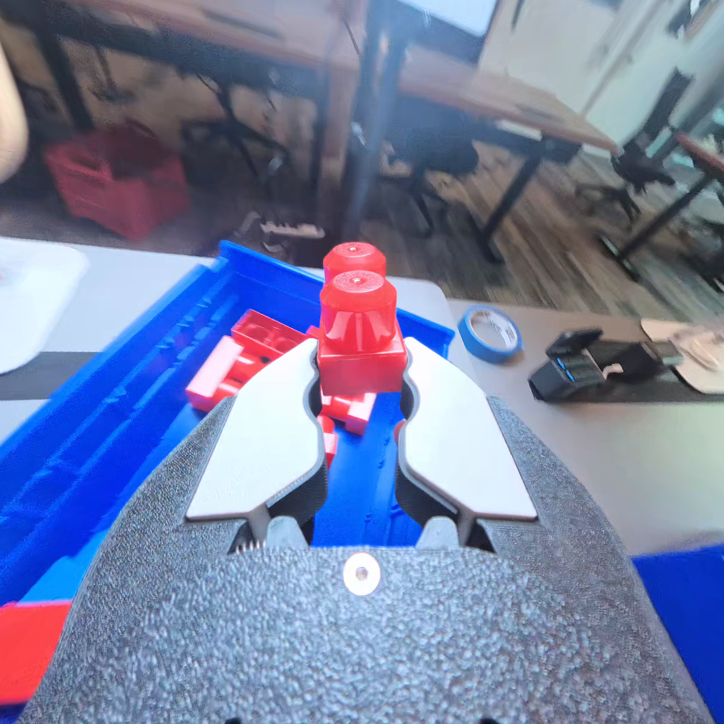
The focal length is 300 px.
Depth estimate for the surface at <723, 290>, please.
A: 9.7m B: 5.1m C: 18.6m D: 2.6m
D
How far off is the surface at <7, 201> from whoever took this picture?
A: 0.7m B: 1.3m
B
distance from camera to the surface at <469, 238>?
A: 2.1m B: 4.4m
A
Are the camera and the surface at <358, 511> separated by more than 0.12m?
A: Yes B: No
A
